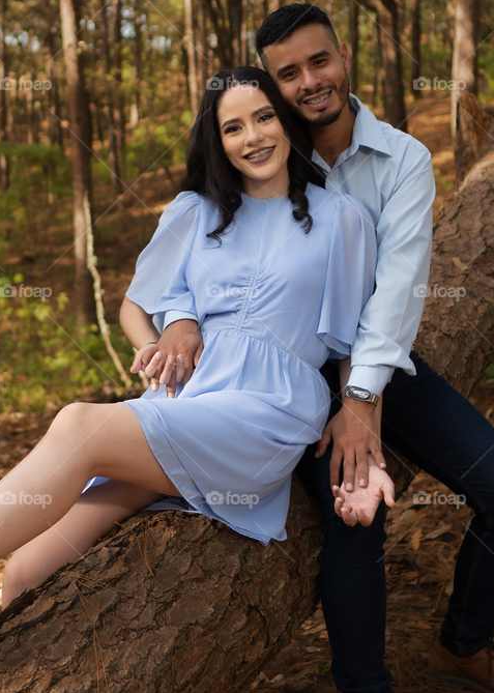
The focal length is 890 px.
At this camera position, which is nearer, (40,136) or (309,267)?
(309,267)

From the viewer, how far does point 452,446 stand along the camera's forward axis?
2.68 m

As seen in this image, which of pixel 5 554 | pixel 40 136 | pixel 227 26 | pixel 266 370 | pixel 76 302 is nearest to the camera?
pixel 5 554

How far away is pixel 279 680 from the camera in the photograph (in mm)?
3003

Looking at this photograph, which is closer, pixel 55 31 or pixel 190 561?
pixel 190 561

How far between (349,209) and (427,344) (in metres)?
1.02

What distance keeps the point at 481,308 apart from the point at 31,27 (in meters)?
25.1

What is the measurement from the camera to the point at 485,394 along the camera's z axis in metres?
4.86

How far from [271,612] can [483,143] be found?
131 inches

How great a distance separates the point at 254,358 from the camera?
2360 mm

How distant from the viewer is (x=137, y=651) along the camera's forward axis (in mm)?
1999

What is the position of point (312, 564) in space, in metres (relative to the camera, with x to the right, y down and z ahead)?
(0.17, 0.56, 2.46)

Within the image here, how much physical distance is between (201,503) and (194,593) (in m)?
0.22

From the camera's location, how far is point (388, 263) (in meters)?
2.49

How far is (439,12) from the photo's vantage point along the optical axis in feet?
106

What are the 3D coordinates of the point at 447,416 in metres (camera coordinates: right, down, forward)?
(0.58, 0.20, 2.69)

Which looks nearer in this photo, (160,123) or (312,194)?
(312,194)

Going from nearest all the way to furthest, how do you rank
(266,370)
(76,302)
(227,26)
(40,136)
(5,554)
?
(5,554) < (266,370) < (76,302) < (227,26) < (40,136)

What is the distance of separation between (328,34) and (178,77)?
94.3 feet

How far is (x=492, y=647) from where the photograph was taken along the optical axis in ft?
9.32

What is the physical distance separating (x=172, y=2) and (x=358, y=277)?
23.6 metres

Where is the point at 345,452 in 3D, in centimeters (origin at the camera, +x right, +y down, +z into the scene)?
(25, 27, 237)

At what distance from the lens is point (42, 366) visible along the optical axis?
9555mm
